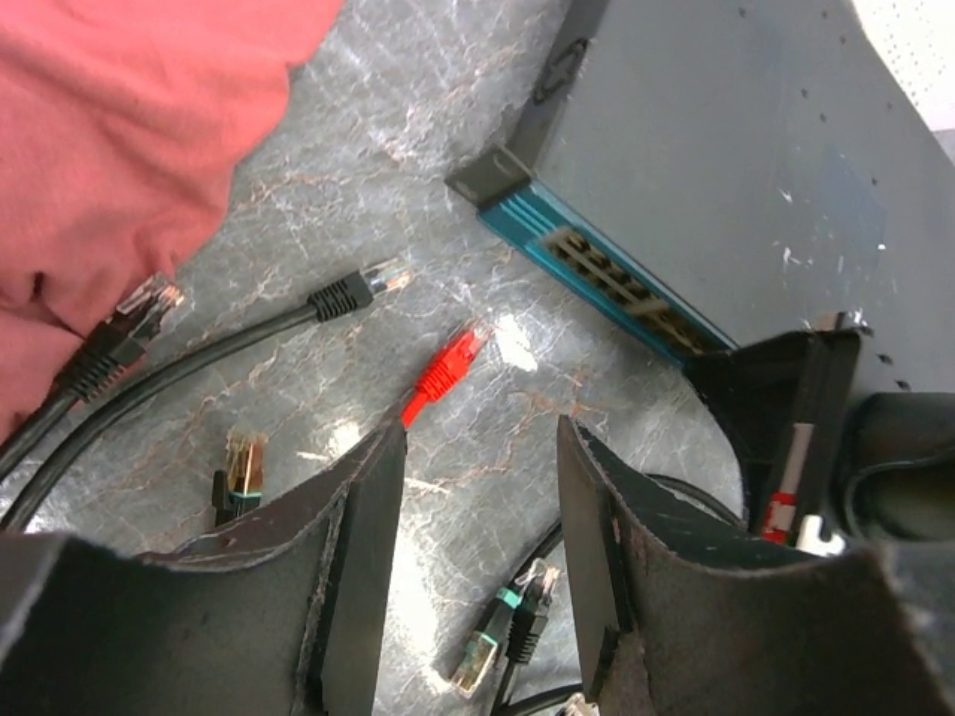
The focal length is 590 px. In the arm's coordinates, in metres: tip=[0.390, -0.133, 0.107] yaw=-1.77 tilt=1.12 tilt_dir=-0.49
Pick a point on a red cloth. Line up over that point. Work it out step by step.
Red cloth: at (135, 100)
Where the gripper would land: (357, 442)
Offset right in the image ≈ -0.084 m
Offset up in the image ≈ 0.093 m
Image right, in the arm's axes = (cos(yaw), sin(yaw)) = (cos(-1.77), sin(-1.77)) = (-0.198, -0.980)
Image up, in the arm's axes = (-sin(yaw), cos(yaw)) = (0.980, -0.198)
Move = offset right × image right + offset up × image up = -0.084 × (-0.198, -0.980) + 0.093 × (0.980, -0.198) = (0.108, 0.064) m
Goal = tip + move = (0.390, -0.133) + (0.108, 0.064) = (0.498, -0.069) m
Distance to move = √(0.108² + 0.064²) = 0.126 m
Lined up to begin with (within 0.02 m)? 0.126 ≥ 0.02, so no
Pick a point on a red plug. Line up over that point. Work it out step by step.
Red plug: at (452, 361)
Where the gripper would land: (357, 442)
Offset right in the image ≈ 0.036 m
Offset up in the image ≈ 0.034 m
Image right, in the arm's axes = (cos(yaw), sin(yaw)) = (cos(-1.77), sin(-1.77)) = (-0.198, -0.980)
Image up, in the arm's axes = (-sin(yaw), cos(yaw)) = (0.980, -0.198)
Move = offset right × image right + offset up × image up = 0.036 × (-0.198, -0.980) + 0.034 × (0.980, -0.198) = (0.026, -0.042) m
Goal = tip + move = (0.390, -0.133) + (0.026, -0.042) = (0.416, -0.175) m
Distance to move = √(0.026² + (-0.042)²) = 0.049 m
Lined up to begin with (within 0.02 m)? 0.049 ≥ 0.02, so no
